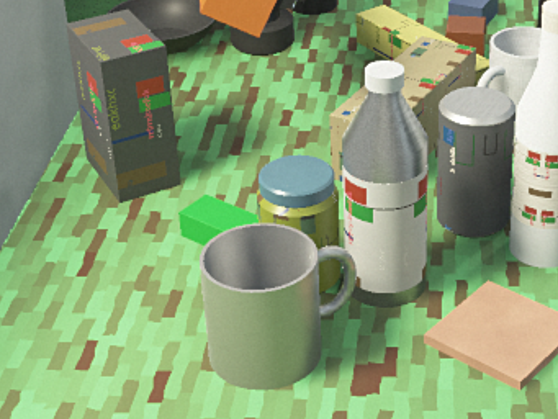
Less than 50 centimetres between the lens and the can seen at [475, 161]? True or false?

False.

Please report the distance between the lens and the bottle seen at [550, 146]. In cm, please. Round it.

99 centimetres.

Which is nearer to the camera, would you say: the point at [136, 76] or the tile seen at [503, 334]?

The tile seen at [503, 334].

